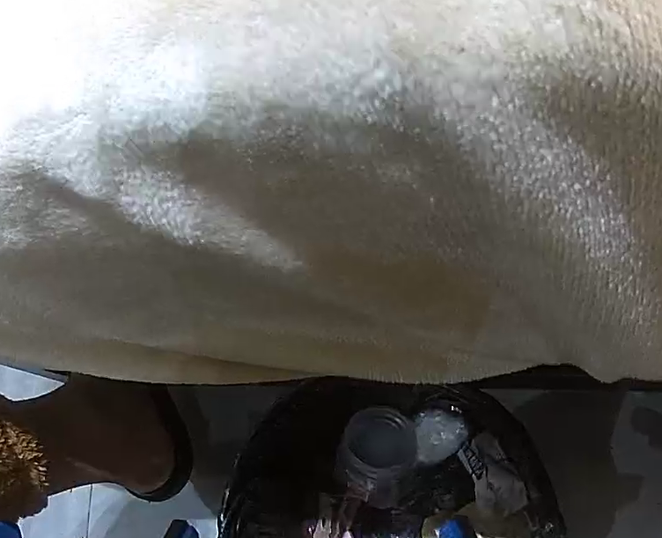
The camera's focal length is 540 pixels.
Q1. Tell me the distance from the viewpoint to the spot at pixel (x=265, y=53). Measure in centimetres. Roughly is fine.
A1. 9 centimetres

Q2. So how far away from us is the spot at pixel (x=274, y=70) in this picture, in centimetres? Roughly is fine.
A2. 9 centimetres

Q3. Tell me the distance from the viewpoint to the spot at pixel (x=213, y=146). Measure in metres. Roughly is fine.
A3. 0.10 metres

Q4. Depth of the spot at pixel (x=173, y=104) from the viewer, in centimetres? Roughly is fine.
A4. 9 centimetres

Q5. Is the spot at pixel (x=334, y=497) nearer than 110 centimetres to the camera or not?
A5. Yes

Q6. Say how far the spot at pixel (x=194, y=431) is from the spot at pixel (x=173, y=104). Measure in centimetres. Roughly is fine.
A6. 56 centimetres

